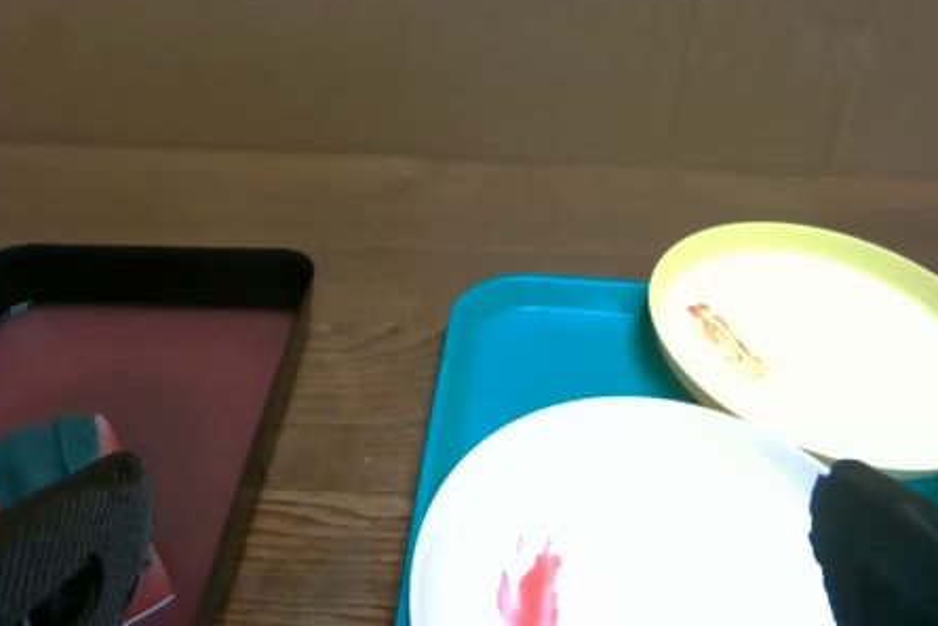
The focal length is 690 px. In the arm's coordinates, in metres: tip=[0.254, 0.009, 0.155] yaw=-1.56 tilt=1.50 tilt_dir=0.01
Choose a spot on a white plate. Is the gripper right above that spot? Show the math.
White plate: pixel (631, 509)
Where the gripper would land: below the image
Gap right in the image ≈ 0.069 m
Gap up in the image ≈ 0.128 m
Image right, in the arm's axes = (cos(yaw), sin(yaw)) = (cos(-1.56), sin(-1.56)) = (0.011, -1.000)
Image up, in the arm's axes = (-sin(yaw), cos(yaw)) = (1.000, 0.011)
Move = gap right × image right + gap up × image up = 0.069 × (0.011, -1.000) + 0.128 × (1.000, 0.011) = (0.129, -0.068) m
Goal = tip + move = (0.254, 0.009) + (0.129, -0.068) = (0.383, -0.059) m
Distance to move = √(0.129² + (-0.068)²) = 0.146 m
Lined up (within 0.02 m)? 0.146 ≥ 0.02, so no
